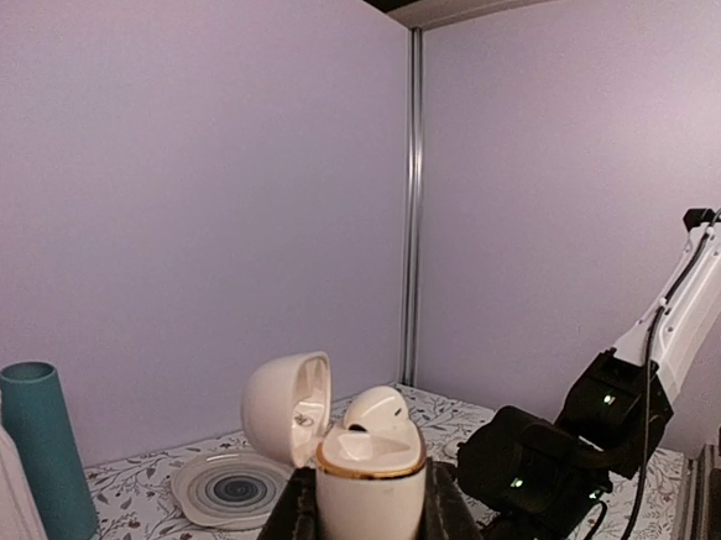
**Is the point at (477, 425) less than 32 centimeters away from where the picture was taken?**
no

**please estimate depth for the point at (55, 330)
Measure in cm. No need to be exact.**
49 centimeters

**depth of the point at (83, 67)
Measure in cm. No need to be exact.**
48 centimeters

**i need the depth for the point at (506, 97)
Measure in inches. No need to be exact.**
33 inches

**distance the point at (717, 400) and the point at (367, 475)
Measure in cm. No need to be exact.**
84 centimeters

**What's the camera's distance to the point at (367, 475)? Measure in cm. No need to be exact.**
7 centimeters

